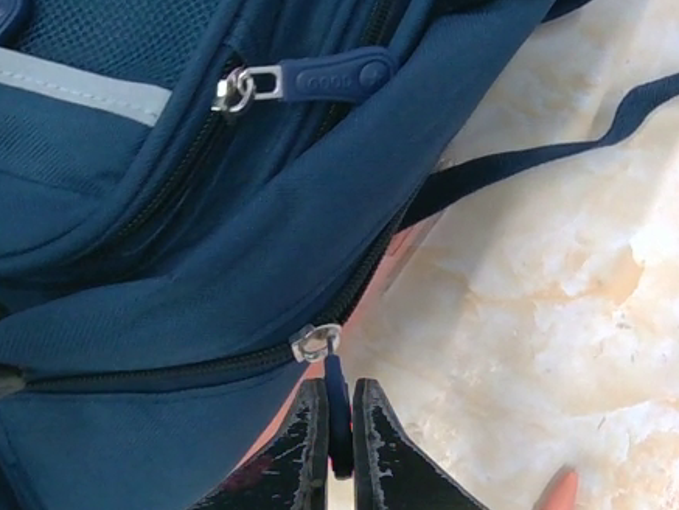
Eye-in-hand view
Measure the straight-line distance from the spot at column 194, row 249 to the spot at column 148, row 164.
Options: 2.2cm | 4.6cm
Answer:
2.2cm
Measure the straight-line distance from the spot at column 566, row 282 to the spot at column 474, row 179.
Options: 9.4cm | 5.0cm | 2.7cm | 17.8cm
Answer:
5.0cm
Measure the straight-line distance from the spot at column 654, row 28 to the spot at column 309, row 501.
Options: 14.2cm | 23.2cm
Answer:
23.2cm
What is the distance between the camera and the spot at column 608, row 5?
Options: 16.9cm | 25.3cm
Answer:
25.3cm
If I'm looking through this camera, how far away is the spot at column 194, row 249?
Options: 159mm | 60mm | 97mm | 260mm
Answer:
159mm
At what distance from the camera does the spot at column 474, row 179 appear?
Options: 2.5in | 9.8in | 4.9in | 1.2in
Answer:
9.8in
